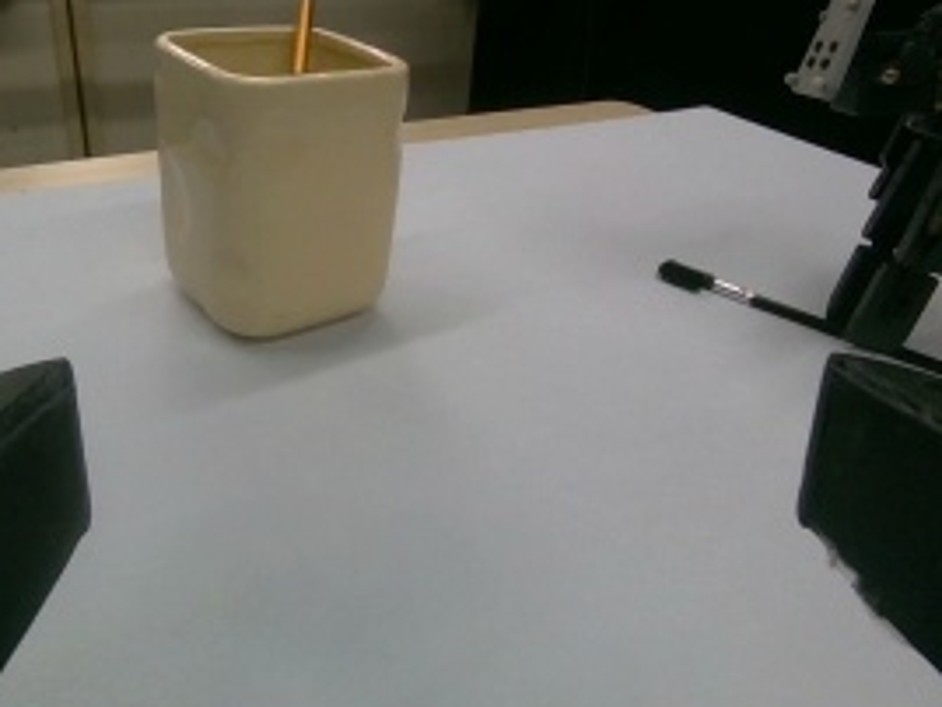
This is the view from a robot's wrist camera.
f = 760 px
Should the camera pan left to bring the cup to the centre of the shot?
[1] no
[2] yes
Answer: 2
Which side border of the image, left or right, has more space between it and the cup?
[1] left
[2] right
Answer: 2
